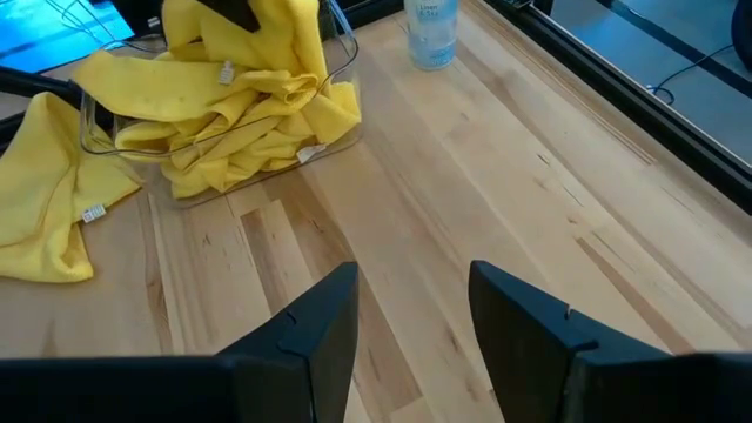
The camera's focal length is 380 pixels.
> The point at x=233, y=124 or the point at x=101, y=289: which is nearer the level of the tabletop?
point at x=101, y=289
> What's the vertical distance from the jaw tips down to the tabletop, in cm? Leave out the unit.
21.5
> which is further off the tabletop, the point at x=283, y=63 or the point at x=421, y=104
point at x=283, y=63
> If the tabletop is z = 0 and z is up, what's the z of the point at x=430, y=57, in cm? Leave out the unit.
2.0
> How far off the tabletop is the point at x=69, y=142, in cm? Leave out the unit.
2.8
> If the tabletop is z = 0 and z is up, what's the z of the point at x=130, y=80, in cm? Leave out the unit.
11.5
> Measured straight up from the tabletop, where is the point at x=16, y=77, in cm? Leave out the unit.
9.3
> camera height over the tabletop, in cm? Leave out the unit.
31.9
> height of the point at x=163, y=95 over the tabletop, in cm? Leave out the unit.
10.4
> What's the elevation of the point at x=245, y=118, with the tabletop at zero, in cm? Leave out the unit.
7.5
